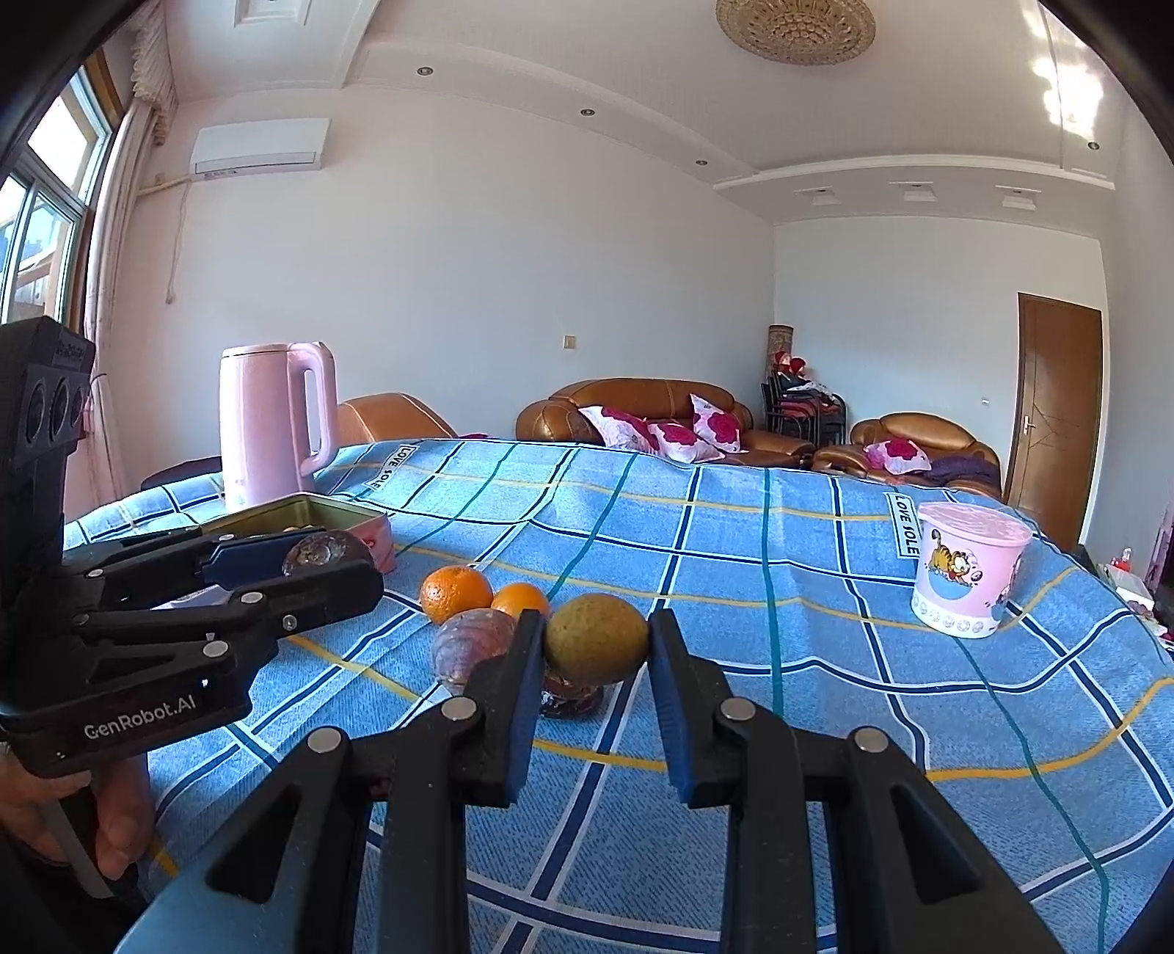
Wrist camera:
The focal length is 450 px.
Within the frame, could more equal-width items be lined up side by side to the left of the pink kettle at pixel (266, 455) than to its right? no
If this photo were printed across a two-page spread, which page would the pink tin box at pixel (972, 548) be on, right or left? right
If someone pokes the right side of the yellow-green fruit at pixel (596, 637) from the camera's perspective, does it slide farther or closer with respect to the pink kettle at pixel (266, 455)? closer
